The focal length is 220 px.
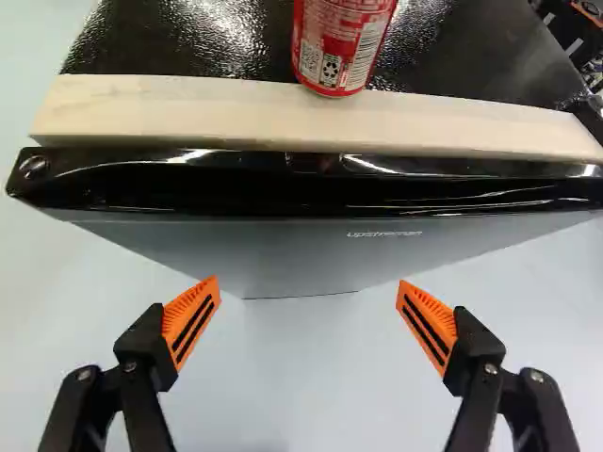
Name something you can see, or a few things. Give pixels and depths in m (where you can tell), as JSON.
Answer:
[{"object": "pale wooden strip", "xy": [282, 113], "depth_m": 0.158}, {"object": "red can", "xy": [340, 42]}]

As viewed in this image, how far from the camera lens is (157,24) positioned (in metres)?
0.174

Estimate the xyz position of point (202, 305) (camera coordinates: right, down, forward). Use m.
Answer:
(-0.073, 0.047, 0.151)

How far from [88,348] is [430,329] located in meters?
1.002

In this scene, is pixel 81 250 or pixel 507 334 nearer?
pixel 81 250

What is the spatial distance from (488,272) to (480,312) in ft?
0.643

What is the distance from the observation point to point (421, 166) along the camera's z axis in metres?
0.162

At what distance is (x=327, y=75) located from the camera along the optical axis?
0.493 ft

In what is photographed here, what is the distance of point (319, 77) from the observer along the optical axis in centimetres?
15.3

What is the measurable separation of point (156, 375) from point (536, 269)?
153.6 centimetres

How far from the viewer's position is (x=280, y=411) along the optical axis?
731mm

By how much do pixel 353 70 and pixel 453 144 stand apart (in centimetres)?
8.9

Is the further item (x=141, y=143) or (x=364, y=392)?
(x=364, y=392)

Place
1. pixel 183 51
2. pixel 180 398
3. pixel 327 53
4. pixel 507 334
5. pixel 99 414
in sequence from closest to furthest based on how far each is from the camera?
pixel 99 414, pixel 327 53, pixel 183 51, pixel 180 398, pixel 507 334

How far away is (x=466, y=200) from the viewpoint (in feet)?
0.574

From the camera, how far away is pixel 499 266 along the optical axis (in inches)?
41.78

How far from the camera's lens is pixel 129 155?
0.138 m

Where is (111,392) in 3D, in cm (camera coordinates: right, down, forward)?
(-9.1, 7.2, 10.0)
